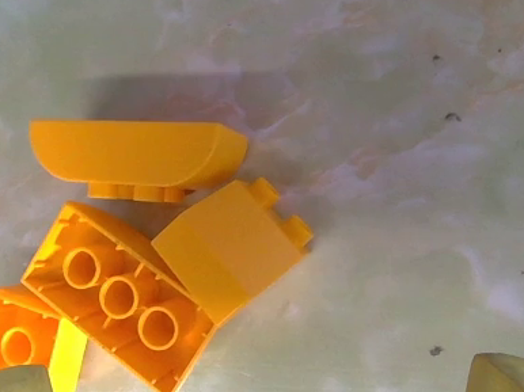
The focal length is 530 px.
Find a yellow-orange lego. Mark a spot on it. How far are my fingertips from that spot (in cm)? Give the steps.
Where the fingertips would meet: pixel (259, 385), depth ≈ 9.3 cm
Yellow-orange lego: pixel (129, 160), depth ≈ 15.6 cm
Ahead = object depth − fingertip depth = 15.6 − 9.3 = 6.3 cm
Right of the fingertips ≈ -3.7 cm
Down from the fingertips ≈ -4.2 cm
Total distance = √(ahead² + right² + down²) = √(6.3² + (-3.7)² + (-4.2)²) = 8.4 cm
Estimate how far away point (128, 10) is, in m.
0.194
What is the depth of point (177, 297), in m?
0.167
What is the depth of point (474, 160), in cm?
16.1
